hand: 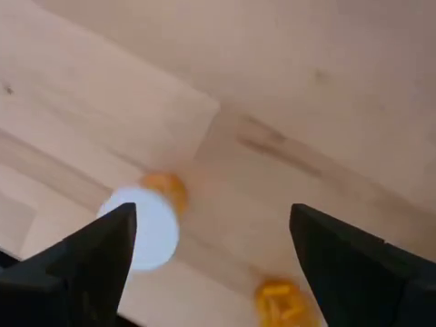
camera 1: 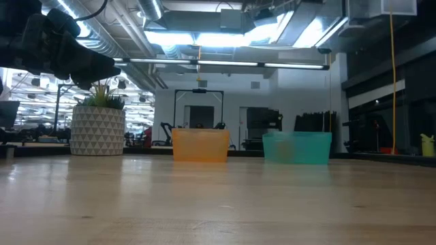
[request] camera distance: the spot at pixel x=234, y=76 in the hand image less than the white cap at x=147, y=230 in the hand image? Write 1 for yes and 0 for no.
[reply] 0
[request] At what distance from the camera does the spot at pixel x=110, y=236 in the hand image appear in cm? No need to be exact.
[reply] 8
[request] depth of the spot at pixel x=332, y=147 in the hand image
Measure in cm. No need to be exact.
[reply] 21
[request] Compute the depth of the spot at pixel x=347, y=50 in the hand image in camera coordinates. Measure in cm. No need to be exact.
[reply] 20
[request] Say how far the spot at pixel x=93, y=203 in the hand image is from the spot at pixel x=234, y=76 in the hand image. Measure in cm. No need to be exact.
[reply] 14
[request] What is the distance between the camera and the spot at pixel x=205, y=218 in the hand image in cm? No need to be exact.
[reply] 23
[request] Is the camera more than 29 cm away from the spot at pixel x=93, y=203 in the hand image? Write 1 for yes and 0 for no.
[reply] 0
